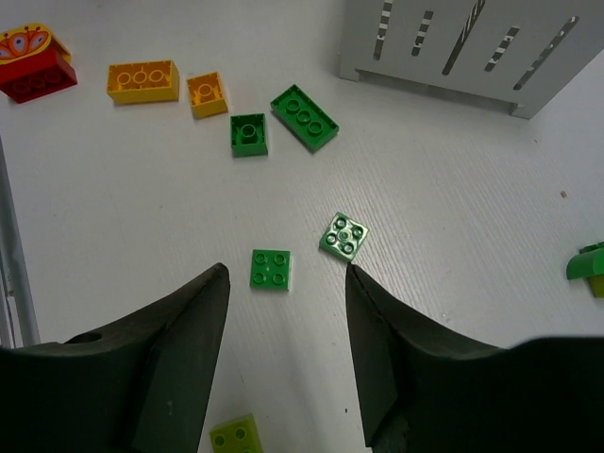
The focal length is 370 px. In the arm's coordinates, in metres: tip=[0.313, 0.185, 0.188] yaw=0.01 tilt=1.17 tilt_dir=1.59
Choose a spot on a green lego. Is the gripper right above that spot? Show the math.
Green lego: at (271, 270)
Spot straight below the gripper: (299, 308)
Gap right in the image ≈ -0.023 m
Gap up in the image ≈ 0.029 m
Image right, in the arm's axes = (cos(yaw), sin(yaw)) = (cos(0.01), sin(0.01)) = (1.000, 0.010)
Image up, in the arm's axes = (-sin(yaw), cos(yaw)) = (-0.010, 1.000)
Move = gap right × image right + gap up × image up = -0.023 × (1.000, 0.010) + 0.029 × (-0.010, 1.000) = (-0.023, 0.029) m
Target = tip + move = (0.313, 0.185) + (-0.023, 0.029) = (0.290, 0.214) m
Distance to move = √((-0.023)² + 0.029²) = 0.037 m
Lined up (within 0.02 m)? 0.037 ≥ 0.02, so no
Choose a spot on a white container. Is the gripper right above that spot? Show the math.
White container: at (472, 42)
Spot straight below the gripper: (299, 308)
Gap right in the image ≈ 0.136 m
Gap up in the image ≈ 0.197 m
Image right, in the arm's axes = (cos(yaw), sin(yaw)) = (cos(0.01), sin(0.01)) = (1.000, 0.010)
Image up, in the arm's axes = (-sin(yaw), cos(yaw)) = (-0.010, 1.000)
Move = gap right × image right + gap up × image up = 0.136 × (1.000, 0.010) + 0.197 × (-0.010, 1.000) = (0.134, 0.198) m
Target = tip + move = (0.313, 0.185) + (0.134, 0.198) = (0.447, 0.383) m
Distance to move = √(0.134² + 0.198²) = 0.239 m
Lined up (within 0.02 m)? 0.239 ≥ 0.02, so no
